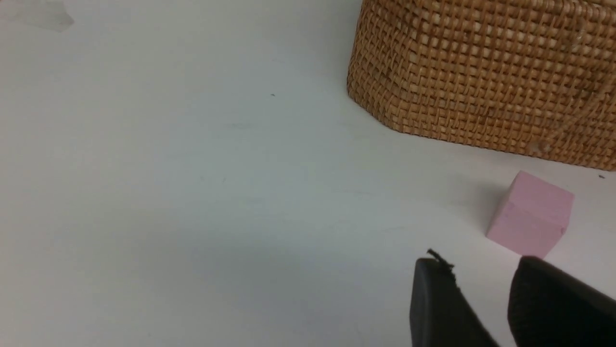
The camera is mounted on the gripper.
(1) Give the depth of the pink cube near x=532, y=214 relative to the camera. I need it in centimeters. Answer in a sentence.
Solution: Looking through the camera, the pink cube near x=532, y=214 is about 25.2cm away.
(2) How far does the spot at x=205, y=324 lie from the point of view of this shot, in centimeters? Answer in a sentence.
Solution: The spot at x=205, y=324 appears at a camera distance of 20.9cm.
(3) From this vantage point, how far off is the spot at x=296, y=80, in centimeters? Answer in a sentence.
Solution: The camera sees the spot at x=296, y=80 at a depth of 37.3cm.
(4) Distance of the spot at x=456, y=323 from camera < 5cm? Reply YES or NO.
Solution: NO
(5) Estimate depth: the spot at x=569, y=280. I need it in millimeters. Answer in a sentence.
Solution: The range from the camera to the spot at x=569, y=280 is 101mm.
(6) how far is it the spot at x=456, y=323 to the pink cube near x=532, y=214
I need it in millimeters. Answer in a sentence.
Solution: The Euclidean distance from the spot at x=456, y=323 to the pink cube near x=532, y=214 measures 197mm.
